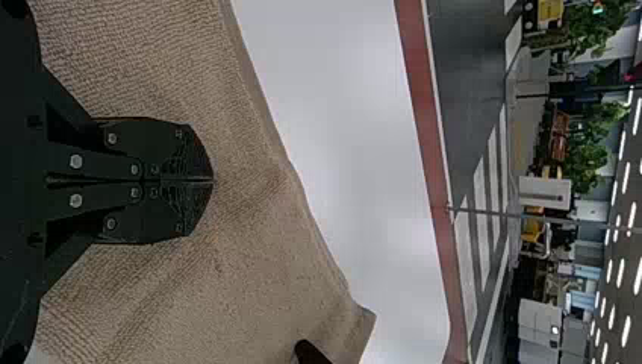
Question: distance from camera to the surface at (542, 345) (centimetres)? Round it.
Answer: 693 centimetres.

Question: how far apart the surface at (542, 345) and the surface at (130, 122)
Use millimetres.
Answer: 9044 millimetres.

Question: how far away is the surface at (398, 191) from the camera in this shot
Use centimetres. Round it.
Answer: 45 centimetres.

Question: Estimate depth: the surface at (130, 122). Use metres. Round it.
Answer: 0.15 metres.

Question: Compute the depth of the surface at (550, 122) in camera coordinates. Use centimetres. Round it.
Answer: 1012 centimetres.

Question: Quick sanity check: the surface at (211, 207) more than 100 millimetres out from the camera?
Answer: Yes.

